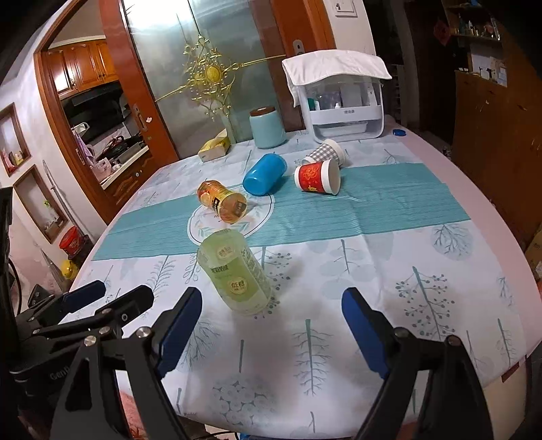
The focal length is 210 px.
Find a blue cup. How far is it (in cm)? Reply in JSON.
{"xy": [270, 168], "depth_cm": 43.7}
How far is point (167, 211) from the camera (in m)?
0.523
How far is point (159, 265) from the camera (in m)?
0.371
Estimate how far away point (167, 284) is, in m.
0.330
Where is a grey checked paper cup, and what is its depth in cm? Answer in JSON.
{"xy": [328, 150], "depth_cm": 42.2}
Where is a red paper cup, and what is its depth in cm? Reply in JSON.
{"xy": [320, 176], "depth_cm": 36.2}
